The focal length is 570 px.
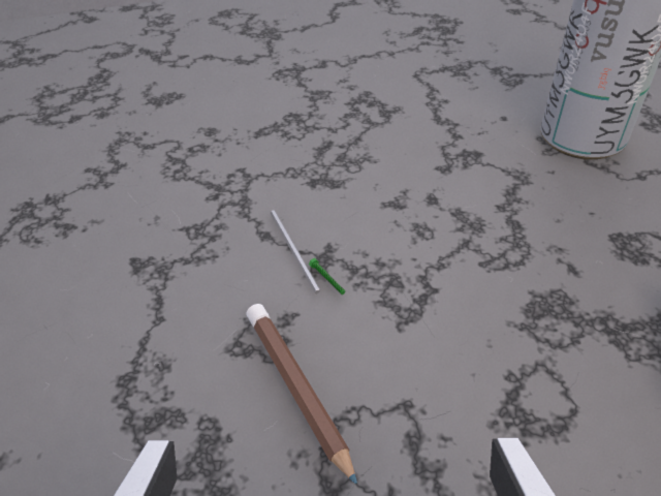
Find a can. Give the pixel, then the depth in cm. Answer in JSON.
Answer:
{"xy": [602, 76], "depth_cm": 31.2}

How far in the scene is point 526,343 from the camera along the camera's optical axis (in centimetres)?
25.6

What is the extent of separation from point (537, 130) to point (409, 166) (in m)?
0.096

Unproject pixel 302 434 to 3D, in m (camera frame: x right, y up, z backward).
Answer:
(-0.012, -0.075, -0.229)

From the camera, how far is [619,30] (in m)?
0.293

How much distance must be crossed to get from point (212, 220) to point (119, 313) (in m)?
0.076

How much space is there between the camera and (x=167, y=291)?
0.287 m

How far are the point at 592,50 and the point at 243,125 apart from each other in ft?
0.731

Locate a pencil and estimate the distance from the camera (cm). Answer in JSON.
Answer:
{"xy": [302, 391], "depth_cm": 23.4}

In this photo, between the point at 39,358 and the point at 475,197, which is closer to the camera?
the point at 39,358

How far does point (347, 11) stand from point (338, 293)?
348 mm

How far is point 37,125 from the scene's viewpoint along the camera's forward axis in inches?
15.99

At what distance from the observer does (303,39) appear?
491 mm

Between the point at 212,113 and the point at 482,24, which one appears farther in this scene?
the point at 482,24

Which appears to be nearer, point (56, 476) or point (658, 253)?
point (56, 476)

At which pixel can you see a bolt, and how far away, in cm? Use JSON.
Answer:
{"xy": [325, 275], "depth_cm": 28.6}

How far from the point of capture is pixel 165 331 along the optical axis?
26.9 centimetres

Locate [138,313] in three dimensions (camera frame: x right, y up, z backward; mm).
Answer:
(-94, -32, -278)

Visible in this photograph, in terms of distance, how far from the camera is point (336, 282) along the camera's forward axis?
28.3 centimetres

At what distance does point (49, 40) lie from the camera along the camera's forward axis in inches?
20.03
